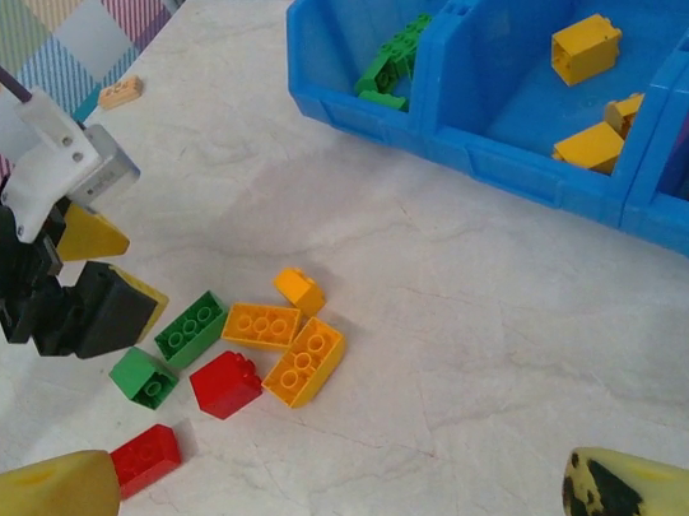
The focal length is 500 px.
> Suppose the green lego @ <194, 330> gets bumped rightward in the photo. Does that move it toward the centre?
Yes.
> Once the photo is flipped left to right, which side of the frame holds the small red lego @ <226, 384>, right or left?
Right.
